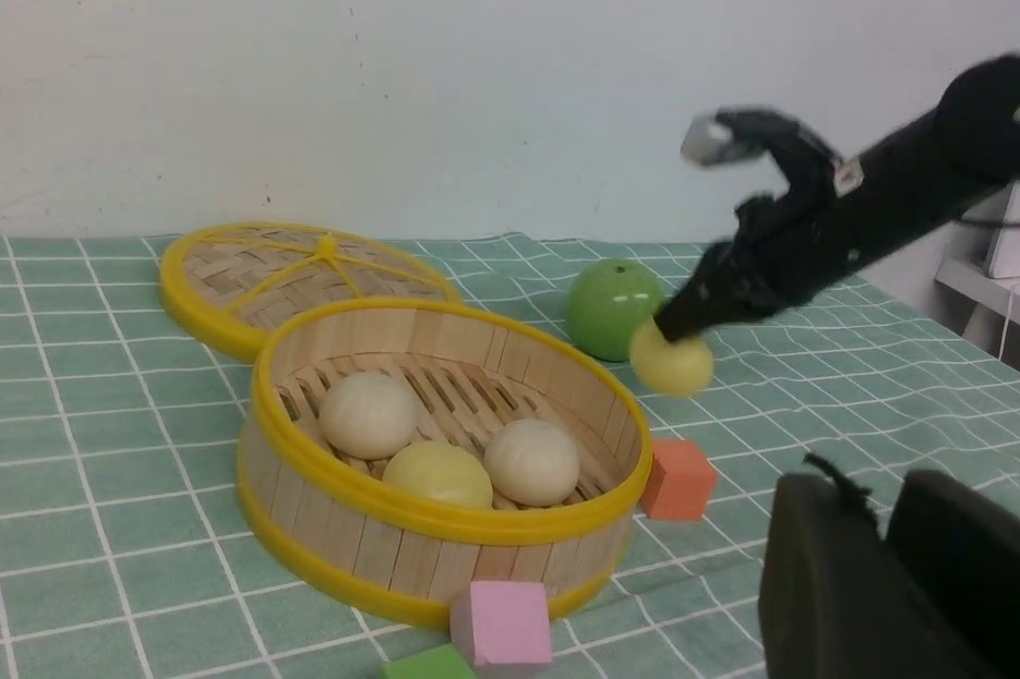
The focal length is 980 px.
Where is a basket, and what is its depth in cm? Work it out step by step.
Pixel: (384, 546)
Endpoints: (251, 411), (631, 521)
Span in pixels = √((631 − 251)² + (521 − 411)²) = 396 px
Actual span ≈ 19.8 cm
Distance from the camera = focal length × actual span ÷ span in pixels = 980 × 19.8 ÷ 396 = 49.0 cm
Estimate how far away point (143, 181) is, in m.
0.76
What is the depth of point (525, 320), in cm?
81.1
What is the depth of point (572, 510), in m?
0.47
